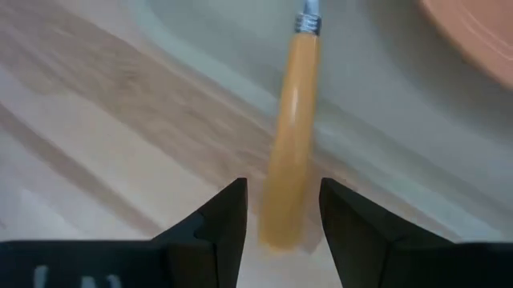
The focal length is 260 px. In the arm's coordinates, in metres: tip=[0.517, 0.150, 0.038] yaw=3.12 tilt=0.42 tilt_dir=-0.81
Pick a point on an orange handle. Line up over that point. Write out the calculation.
Orange handle: pixel (289, 162)
Spot straight below the gripper: (282, 189)
Error right in the picture ≈ 0.003 m
Error up in the picture ≈ 0.011 m
Picture right, in the arm's axes = (cos(yaw), sin(yaw)) = (cos(3.12), sin(3.12)) = (-1.000, 0.022)
Picture up, in the arm's axes = (-sin(yaw), cos(yaw)) = (-0.022, -1.000)
Move = error right * picture right + error up * picture up = 0.003 * (-1.000, 0.022) + 0.011 * (-0.022, -1.000) = (-0.003, -0.011) m
New position = tip + move = (0.517, 0.150) + (-0.003, -0.011) = (0.514, 0.139) m
Distance to move = sqrt((-0.003)^2 + (-0.011)^2) = 0.011 m
Lined up already (within 0.02 m)? 0.011 < 0.02, so yes
